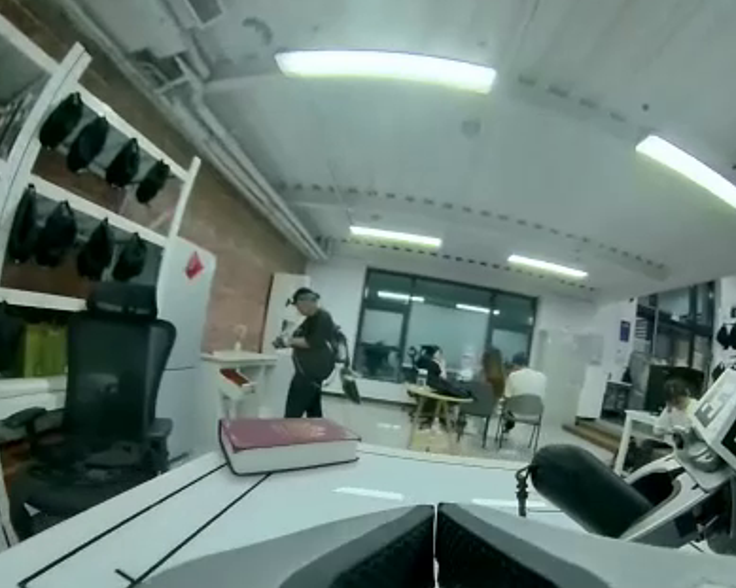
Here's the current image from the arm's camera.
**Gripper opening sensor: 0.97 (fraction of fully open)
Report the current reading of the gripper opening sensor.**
The gripper opening sensor reads 0.97 of fully open.

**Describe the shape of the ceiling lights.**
They are long, narrow strips.

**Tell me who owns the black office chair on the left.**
Can't tell from the photo.

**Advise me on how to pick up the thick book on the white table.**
Grip it firmly across its thickness with the covers held shut, so that it doesn't fall open.

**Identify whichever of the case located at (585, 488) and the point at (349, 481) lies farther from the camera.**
the point at (349, 481)

